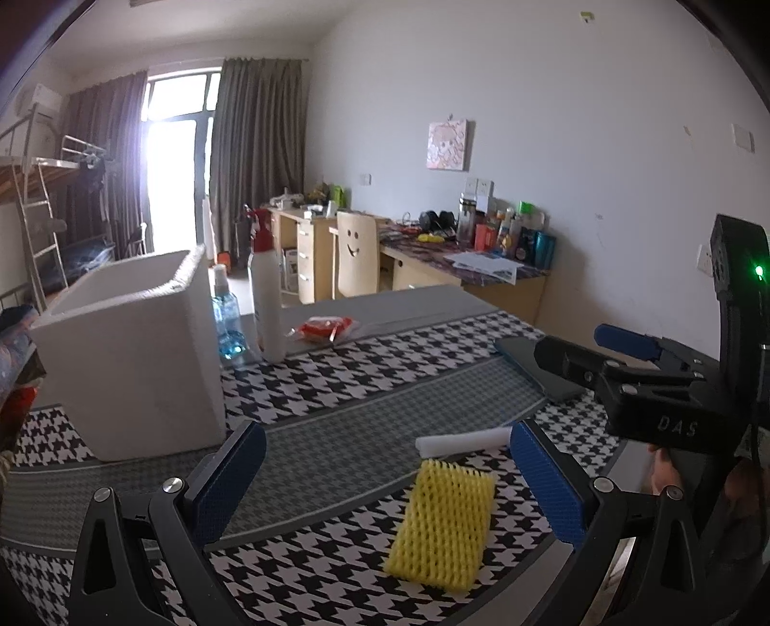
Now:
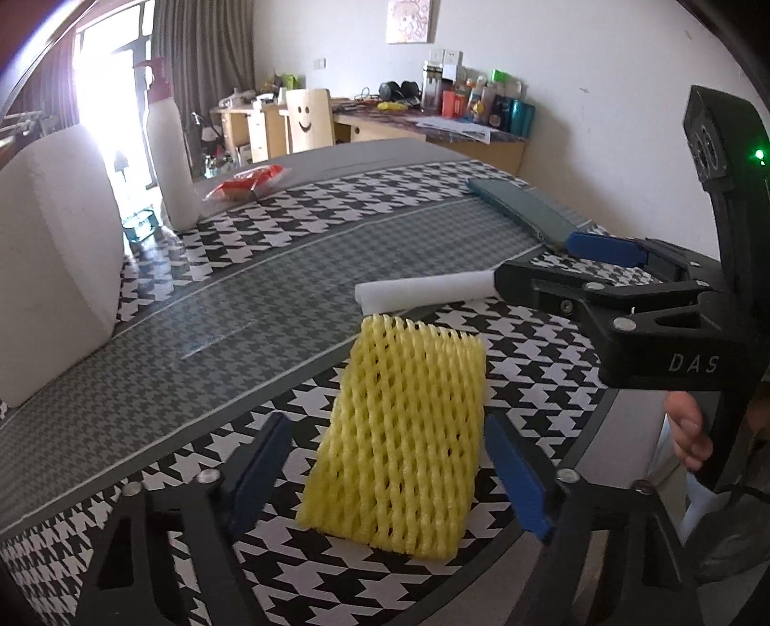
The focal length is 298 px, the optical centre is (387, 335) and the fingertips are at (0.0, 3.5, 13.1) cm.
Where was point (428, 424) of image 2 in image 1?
[459, 522]
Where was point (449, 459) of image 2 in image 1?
[469, 540]
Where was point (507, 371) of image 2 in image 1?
[507, 494]
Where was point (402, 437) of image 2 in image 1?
[444, 528]
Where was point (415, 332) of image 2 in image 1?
[453, 471]
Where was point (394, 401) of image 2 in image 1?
[441, 509]
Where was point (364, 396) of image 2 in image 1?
[424, 506]
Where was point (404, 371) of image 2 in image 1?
[447, 493]
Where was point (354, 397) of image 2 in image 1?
[418, 507]
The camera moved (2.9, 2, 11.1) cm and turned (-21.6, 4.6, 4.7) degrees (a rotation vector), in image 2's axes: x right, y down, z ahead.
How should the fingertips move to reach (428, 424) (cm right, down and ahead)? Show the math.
Same point in image 1: (459, 522)
Lens distortion: too large to triangulate
Depth by eye ≈ 12.0 cm
Right of the camera = (x - centre x) * depth / focal length = (428 - 387) * 12.0 / 298 = 1.7 cm
Down from the camera = (y - centre y) * depth / focal length = (424 - 335) * 12.0 / 298 = 3.6 cm
Offset = (right, down, depth) - fingertips = (1.7, 3.6, 12.0) - (0.0, 3.5, 13.1) = (1.7, 0.1, -1.1) cm
Would closing now pinch that exact spot? yes
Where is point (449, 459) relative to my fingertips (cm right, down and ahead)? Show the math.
Same point in image 1: (469, 540)
Lens distortion: too large to triangulate
Depth by eye ≈ 11.1 cm
Right of the camera ≈ 2.5 cm
Down from the camera ≈ 5.0 cm
Offset = (right, down, depth) - fingertips = (2.5, 5.0, 11.1) - (0.0, 3.5, 13.1) = (2.5, 1.5, -2.0) cm
Would closing now pinch that exact spot? maybe
